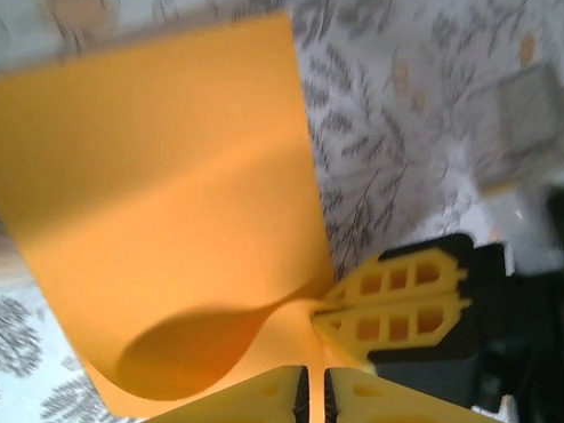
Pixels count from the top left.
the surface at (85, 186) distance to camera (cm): 13
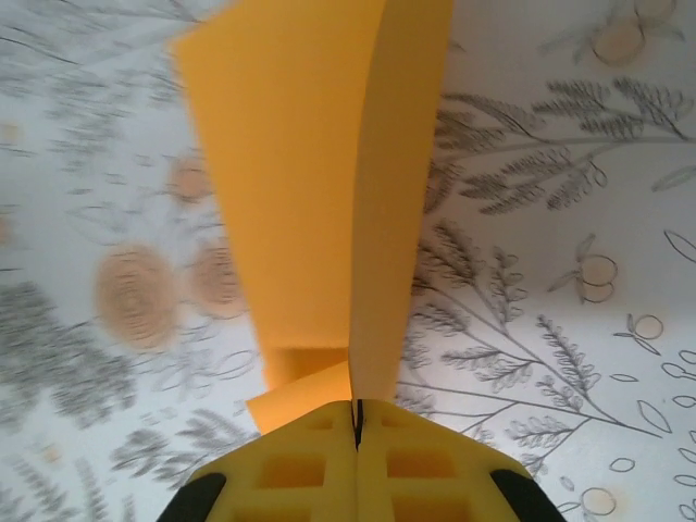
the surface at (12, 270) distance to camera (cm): 18
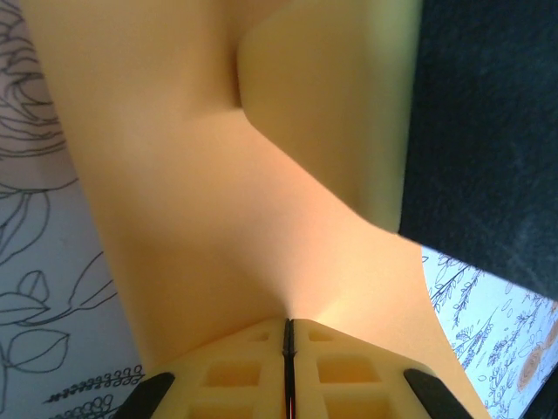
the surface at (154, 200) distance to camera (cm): 6
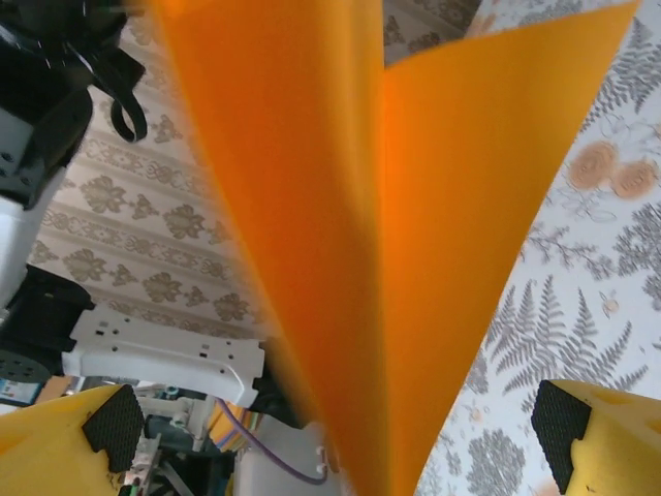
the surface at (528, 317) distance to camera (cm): 32
